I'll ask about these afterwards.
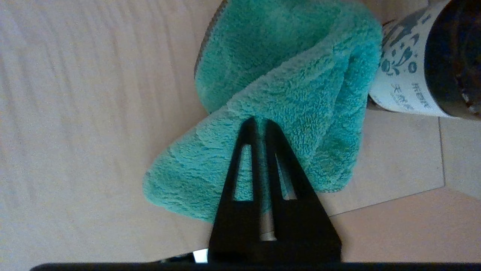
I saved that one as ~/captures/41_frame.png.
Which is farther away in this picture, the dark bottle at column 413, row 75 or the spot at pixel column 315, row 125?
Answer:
spot at pixel column 315, row 125
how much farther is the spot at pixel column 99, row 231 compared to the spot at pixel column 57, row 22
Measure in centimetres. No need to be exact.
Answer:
3
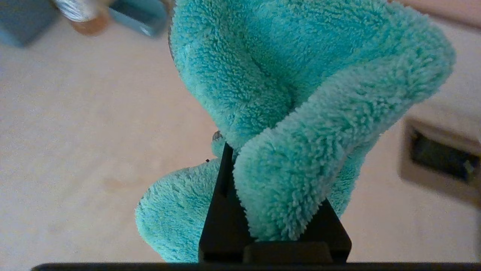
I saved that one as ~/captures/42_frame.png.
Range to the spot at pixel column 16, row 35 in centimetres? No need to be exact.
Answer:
45
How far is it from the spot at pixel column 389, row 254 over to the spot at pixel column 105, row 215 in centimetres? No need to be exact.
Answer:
41
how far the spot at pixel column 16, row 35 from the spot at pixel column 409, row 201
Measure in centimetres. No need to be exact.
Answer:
75
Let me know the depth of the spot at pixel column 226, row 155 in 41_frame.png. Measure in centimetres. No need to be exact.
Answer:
16
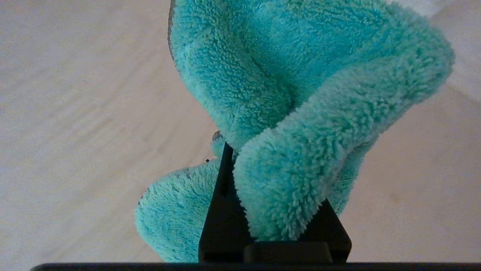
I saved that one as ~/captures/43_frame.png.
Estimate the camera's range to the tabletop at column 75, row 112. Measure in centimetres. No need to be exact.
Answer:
25
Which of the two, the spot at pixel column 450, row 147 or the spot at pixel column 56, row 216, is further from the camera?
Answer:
spot at pixel column 450, row 147
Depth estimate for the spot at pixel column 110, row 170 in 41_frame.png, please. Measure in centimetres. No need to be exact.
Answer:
21
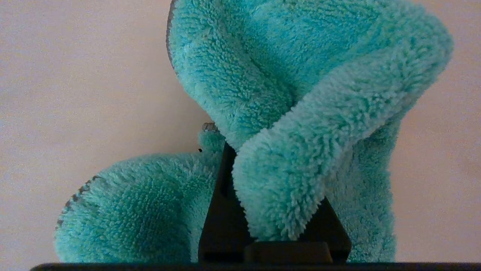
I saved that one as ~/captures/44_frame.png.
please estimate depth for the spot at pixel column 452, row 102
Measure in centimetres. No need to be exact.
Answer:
15
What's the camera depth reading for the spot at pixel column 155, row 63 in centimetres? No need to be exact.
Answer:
14
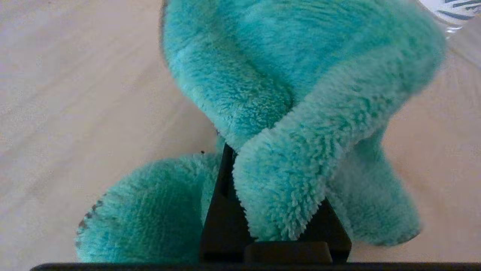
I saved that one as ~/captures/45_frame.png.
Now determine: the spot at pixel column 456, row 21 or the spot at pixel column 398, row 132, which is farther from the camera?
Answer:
spot at pixel column 456, row 21
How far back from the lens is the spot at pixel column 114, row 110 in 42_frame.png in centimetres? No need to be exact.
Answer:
42
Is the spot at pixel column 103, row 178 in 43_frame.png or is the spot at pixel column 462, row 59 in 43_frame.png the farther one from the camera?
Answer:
spot at pixel column 462, row 59 in 43_frame.png
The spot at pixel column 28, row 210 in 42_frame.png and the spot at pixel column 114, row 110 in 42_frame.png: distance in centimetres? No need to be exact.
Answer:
19
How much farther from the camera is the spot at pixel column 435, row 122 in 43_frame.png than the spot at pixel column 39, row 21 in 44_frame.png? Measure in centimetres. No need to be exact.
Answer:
18
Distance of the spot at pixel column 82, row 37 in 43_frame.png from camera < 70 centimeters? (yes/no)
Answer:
Yes
